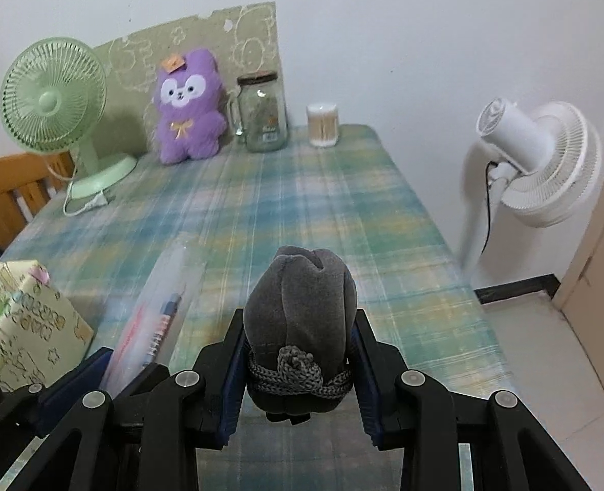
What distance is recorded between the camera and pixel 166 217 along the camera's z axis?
0.41m

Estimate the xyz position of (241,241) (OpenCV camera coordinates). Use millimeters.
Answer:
(-68, -4, 353)

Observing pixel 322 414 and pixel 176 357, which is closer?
pixel 322 414

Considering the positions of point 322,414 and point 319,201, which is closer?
point 322,414

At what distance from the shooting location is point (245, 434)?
18.5 centimetres

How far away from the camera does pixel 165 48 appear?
20.27 inches

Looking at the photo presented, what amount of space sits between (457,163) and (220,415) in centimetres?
80.0

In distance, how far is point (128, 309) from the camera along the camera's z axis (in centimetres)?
28.2

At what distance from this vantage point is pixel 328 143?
548mm

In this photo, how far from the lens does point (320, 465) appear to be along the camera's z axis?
0.541 feet

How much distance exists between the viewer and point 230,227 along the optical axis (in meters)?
0.38

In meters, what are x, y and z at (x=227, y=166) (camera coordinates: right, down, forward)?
(-0.129, -0.137, 0.525)

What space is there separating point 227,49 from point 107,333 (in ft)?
1.82

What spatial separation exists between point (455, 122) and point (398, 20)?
0.27 m

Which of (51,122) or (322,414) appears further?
(51,122)

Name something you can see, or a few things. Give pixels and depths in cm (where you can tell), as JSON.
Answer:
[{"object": "knotted cord", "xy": [297, 370]}, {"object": "plaid cloth", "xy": [353, 205], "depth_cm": 38.9}]

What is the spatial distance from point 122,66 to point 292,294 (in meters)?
0.70

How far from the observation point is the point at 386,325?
24.6 centimetres
